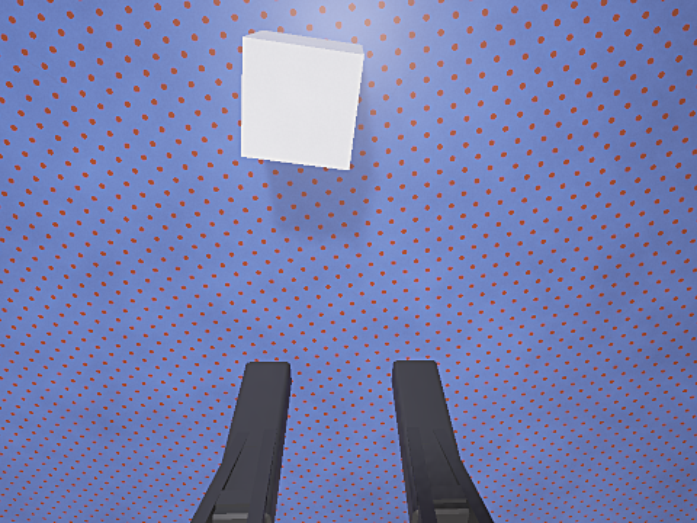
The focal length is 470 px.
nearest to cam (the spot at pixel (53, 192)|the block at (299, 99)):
the block at (299, 99)
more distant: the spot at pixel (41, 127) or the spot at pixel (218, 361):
the spot at pixel (218, 361)
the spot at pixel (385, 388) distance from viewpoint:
289 millimeters
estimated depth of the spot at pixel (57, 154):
219 millimeters
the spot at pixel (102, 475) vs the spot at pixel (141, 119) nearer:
the spot at pixel (141, 119)
